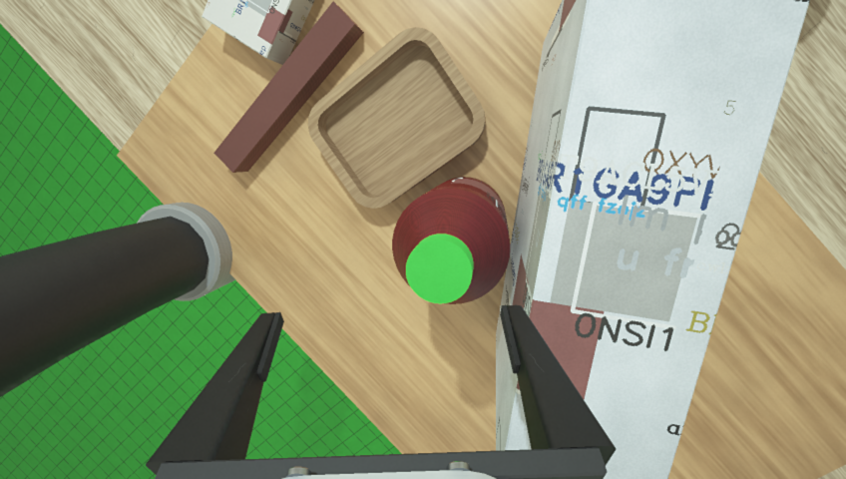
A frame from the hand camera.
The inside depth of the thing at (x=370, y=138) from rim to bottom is 1.6 centimetres.
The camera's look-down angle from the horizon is 74°.
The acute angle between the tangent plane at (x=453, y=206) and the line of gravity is 34°.
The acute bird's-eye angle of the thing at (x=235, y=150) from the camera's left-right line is 44°.
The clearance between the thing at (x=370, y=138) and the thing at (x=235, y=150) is 1.6 centimetres.
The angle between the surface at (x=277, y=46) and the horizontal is 89°.
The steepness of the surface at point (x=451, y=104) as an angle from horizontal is 0°.
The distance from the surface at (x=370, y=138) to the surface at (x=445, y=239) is 17.1 centimetres.
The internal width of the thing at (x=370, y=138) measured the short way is 7.7 centimetres.
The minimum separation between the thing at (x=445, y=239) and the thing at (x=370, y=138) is 1.1 centimetres.
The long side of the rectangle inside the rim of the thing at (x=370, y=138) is 10.3 centimetres.
